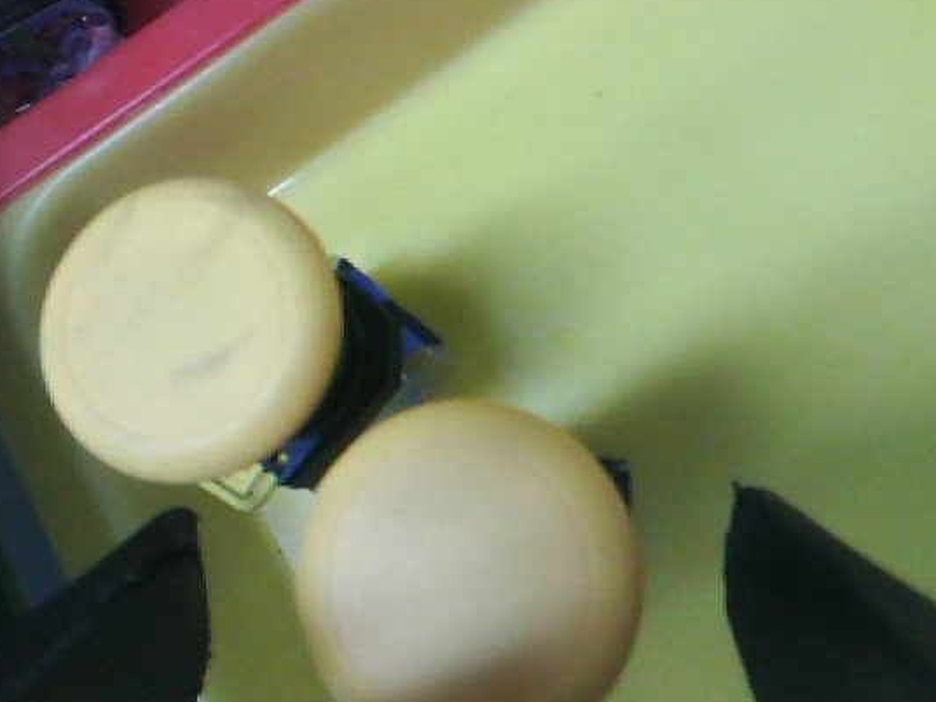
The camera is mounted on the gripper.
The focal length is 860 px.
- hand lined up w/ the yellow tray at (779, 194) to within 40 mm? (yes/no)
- No.
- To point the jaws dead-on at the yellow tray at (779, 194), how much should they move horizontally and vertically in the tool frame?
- 61 mm right, 36 mm up.
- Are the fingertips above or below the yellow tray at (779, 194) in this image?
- Below.
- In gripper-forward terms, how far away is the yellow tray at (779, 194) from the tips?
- Around 73 mm.
